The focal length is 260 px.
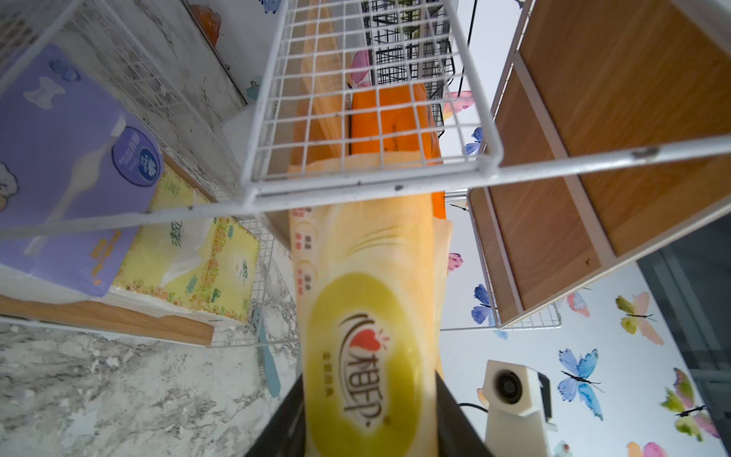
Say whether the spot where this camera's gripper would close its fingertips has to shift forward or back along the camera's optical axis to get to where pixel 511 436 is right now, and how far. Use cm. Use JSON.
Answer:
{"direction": "forward", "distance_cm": 7.4}

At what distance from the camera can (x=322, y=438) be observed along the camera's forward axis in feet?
0.220

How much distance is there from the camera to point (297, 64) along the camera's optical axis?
0.368 ft

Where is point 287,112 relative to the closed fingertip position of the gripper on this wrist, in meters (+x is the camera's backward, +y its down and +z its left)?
(-0.005, -0.095, 0.032)

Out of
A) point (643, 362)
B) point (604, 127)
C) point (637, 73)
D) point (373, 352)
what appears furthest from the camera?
point (643, 362)

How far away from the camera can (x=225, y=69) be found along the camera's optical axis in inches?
18.43

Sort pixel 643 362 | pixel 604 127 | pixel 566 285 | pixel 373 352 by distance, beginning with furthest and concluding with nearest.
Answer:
pixel 643 362 > pixel 566 285 > pixel 604 127 > pixel 373 352

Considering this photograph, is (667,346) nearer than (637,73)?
No

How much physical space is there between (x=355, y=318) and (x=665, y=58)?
17.3 cm

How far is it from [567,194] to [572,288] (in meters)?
0.064

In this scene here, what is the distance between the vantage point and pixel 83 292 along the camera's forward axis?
0.173 m

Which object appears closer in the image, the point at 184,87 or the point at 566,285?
the point at 566,285

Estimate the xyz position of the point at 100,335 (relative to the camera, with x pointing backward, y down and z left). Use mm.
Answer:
(-238, 89, 250)

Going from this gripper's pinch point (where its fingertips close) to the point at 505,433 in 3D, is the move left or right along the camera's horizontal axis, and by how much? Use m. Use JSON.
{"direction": "right", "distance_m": 0.092}

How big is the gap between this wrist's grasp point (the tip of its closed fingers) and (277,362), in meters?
0.558

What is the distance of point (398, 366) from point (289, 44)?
129 mm

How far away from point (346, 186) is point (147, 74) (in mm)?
379

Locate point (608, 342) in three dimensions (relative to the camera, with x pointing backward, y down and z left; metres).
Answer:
(-0.638, 0.254, -0.599)

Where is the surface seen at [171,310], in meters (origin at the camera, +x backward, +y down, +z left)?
(-0.253, 0.072, 0.196)

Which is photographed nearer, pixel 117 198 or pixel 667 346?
pixel 117 198

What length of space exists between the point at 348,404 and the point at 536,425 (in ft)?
0.551

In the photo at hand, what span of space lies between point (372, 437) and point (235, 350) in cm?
44.8

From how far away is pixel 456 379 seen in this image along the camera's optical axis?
2.171 feet

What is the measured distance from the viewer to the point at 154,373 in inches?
11.30

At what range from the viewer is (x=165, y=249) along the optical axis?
0.235m

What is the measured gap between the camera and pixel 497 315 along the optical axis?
33.4cm

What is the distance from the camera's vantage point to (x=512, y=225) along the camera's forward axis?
0.896ft
